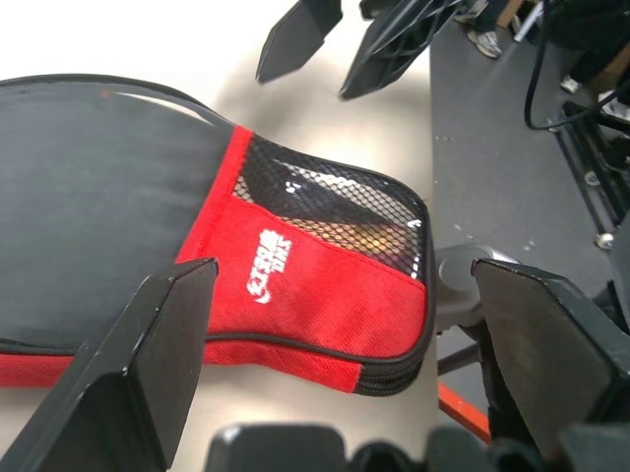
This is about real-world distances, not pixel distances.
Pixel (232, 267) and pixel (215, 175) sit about 63 mm from each other.
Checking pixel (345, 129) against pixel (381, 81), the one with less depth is pixel (381, 81).
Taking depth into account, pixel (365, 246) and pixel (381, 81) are 83 mm apart.
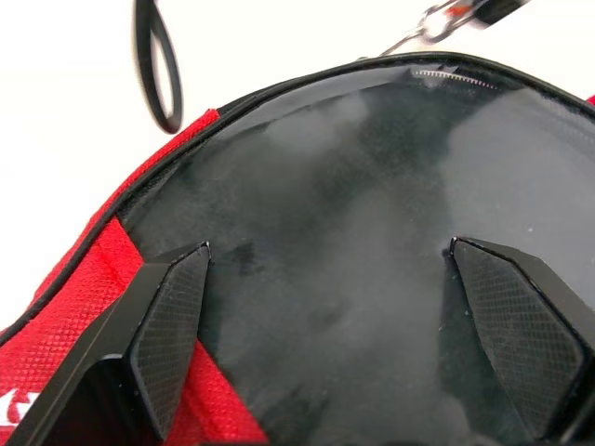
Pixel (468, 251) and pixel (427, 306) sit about 18 mm from each other.
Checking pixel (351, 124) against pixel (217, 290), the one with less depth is pixel (217, 290).
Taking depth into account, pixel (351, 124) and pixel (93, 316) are 99 mm apart.
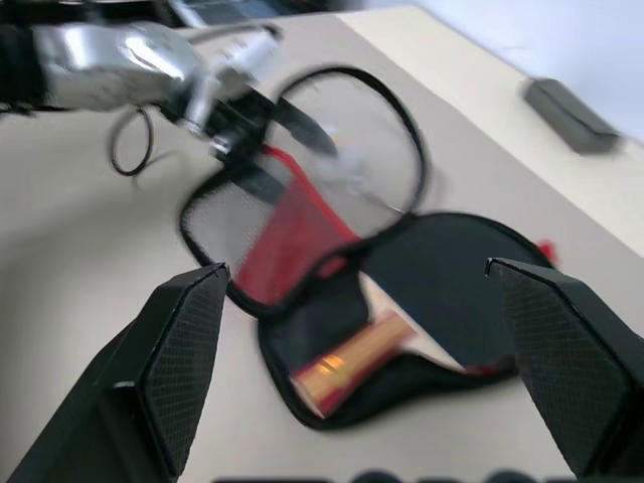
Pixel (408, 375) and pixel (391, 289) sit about 79 mm from each other.
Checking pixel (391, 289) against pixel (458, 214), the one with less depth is pixel (391, 289).
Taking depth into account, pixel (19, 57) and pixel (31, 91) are 22 mm apart.
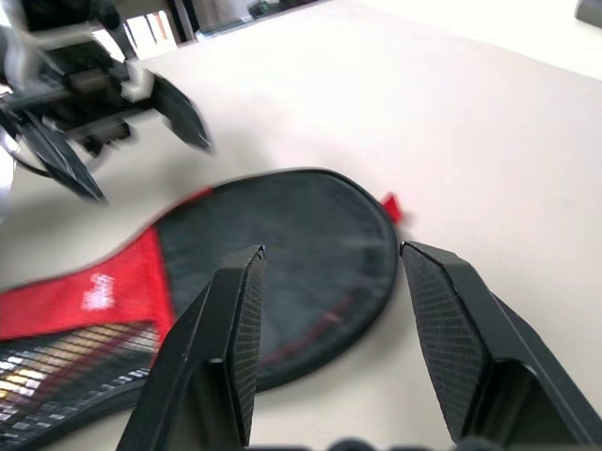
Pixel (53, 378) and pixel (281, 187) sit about 193 mm from each other.
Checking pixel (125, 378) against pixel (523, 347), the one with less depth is pixel (523, 347).
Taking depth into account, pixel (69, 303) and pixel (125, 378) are 72 mm apart.
